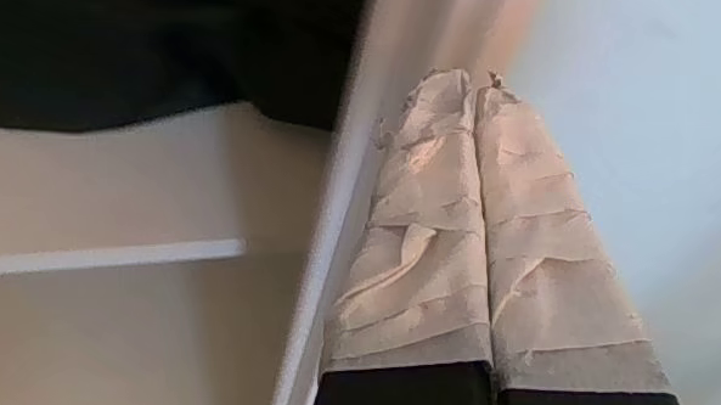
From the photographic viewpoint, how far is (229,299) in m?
0.876

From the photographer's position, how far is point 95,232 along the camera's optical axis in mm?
387

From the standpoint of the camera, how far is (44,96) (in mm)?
387

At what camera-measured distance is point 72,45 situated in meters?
0.360

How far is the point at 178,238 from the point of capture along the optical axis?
39.4 centimetres

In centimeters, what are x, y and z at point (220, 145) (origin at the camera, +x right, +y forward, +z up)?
(-7.4, 42.4, 3.2)

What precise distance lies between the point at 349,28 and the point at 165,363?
57.2 centimetres

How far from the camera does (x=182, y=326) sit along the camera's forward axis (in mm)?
852

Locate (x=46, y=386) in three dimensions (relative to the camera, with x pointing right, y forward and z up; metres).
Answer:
(-0.306, 0.799, -0.177)

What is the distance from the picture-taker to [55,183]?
1.299 feet

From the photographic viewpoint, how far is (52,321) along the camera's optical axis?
83.1 cm

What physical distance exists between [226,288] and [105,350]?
13.8 centimetres

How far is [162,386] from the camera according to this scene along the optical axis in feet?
2.683

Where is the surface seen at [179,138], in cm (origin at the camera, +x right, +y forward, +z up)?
(-9.6, 42.2, 3.5)
